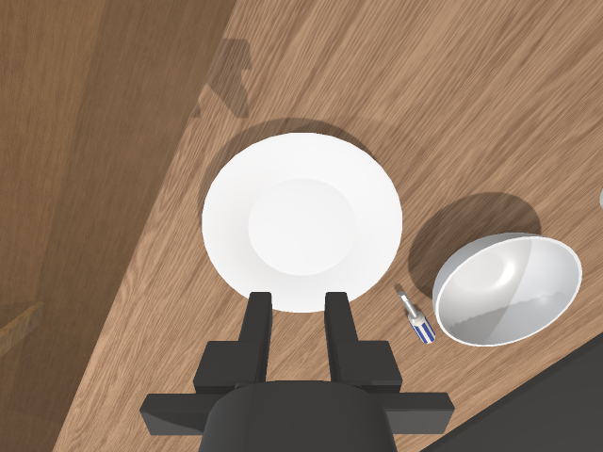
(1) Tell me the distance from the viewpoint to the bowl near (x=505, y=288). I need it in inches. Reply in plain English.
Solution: Approximately 12.5 inches.
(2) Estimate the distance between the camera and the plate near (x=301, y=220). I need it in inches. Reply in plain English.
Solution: I'd say 11.1 inches.
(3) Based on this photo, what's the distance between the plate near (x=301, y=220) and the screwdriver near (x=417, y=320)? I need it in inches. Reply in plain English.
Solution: It's about 7.8 inches.
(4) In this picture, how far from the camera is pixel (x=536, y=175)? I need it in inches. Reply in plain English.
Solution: It's about 10.5 inches away.
